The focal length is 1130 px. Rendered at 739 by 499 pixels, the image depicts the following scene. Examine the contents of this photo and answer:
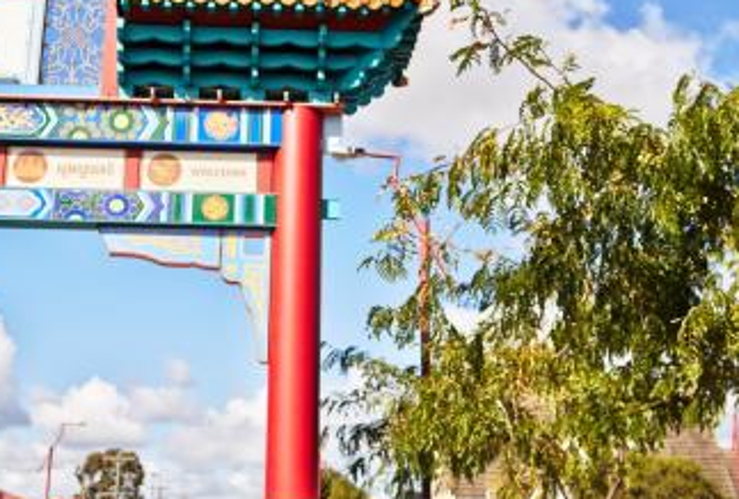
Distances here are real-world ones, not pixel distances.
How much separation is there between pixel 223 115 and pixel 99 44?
5.66ft

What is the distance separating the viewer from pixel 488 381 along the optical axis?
12.9 metres

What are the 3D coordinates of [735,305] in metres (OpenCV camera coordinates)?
(2.69, 0.40, 8.59)

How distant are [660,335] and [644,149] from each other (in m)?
1.63

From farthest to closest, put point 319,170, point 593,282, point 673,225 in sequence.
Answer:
point 319,170
point 593,282
point 673,225

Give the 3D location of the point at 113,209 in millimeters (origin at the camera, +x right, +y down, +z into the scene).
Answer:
(-2772, -434, 12100)

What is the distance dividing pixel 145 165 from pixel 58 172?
957mm

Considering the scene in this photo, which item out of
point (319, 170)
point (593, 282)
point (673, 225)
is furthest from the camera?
point (319, 170)

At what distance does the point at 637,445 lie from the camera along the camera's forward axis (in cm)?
992

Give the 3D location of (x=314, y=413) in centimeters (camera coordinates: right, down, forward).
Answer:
(-57, 164, 1166)

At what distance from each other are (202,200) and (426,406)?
11.0 feet

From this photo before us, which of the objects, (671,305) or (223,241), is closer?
(671,305)

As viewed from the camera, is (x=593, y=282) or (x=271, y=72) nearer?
(x=593, y=282)

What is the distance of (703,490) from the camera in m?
48.4

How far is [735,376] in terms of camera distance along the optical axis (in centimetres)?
975

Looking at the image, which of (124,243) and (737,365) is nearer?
(737,365)

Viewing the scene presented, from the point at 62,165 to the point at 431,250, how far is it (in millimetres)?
4493

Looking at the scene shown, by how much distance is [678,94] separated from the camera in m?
9.33

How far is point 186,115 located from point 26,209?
2.02m

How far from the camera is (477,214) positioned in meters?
10.9

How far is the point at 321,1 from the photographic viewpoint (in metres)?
12.3

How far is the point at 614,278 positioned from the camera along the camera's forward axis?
33.7 ft

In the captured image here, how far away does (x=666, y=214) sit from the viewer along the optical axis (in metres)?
8.91
